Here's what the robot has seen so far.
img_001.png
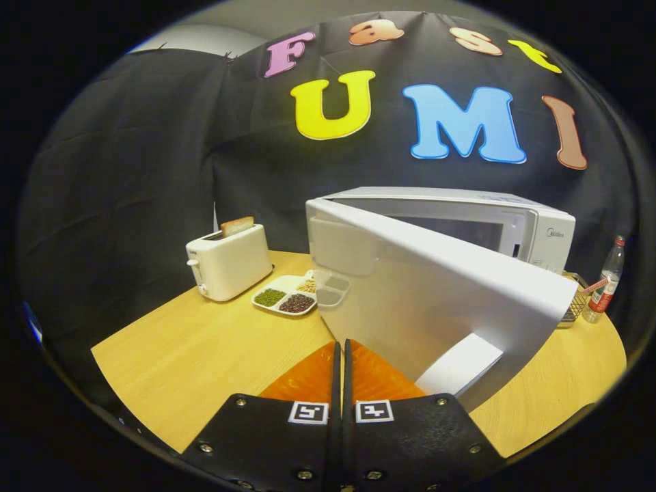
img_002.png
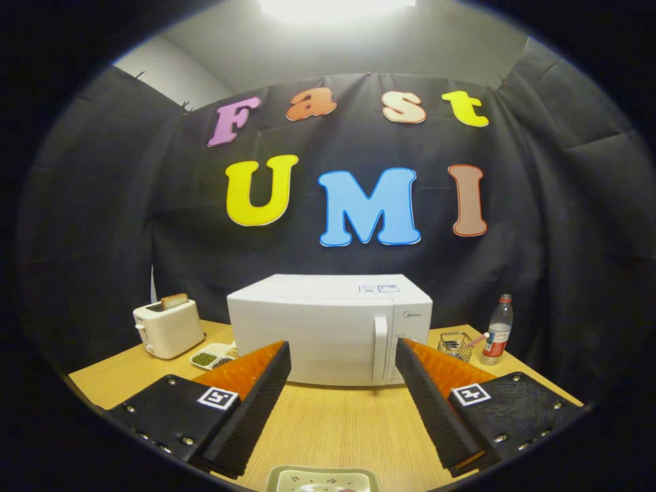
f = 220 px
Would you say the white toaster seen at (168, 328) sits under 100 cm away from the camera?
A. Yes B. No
A. Yes
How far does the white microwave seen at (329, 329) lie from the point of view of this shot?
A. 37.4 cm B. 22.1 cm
A. 37.4 cm
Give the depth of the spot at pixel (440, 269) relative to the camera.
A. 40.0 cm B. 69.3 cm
B. 69.3 cm
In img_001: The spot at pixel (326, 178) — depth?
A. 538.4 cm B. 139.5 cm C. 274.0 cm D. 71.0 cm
D. 71.0 cm
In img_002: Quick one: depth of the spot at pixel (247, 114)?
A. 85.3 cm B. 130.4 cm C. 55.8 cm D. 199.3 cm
A. 85.3 cm
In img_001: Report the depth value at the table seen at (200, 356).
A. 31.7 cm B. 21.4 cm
A. 31.7 cm
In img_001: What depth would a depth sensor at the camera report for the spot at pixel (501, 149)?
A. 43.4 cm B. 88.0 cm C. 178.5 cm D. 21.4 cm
A. 43.4 cm
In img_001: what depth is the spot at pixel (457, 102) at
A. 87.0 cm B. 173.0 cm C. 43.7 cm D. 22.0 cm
C. 43.7 cm
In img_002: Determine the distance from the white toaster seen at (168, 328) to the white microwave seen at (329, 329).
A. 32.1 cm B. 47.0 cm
B. 47.0 cm
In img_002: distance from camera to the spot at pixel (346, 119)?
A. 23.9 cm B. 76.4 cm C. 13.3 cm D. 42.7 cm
B. 76.4 cm
